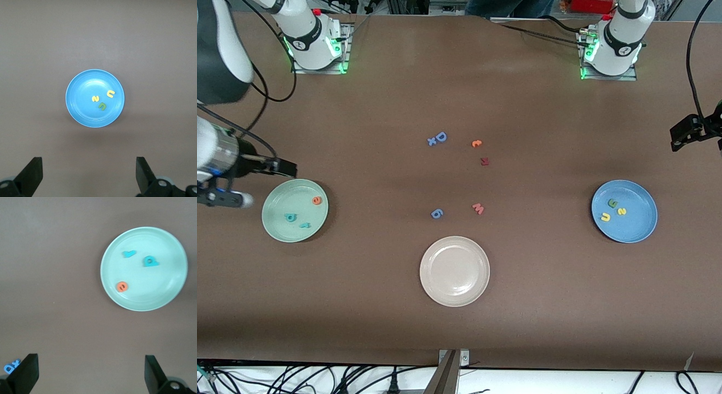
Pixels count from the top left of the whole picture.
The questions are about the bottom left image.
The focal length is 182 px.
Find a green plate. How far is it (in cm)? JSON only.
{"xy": [167, 290], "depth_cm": 44.2}
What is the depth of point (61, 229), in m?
0.42
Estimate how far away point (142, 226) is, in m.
0.41
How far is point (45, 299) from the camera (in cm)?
48.3
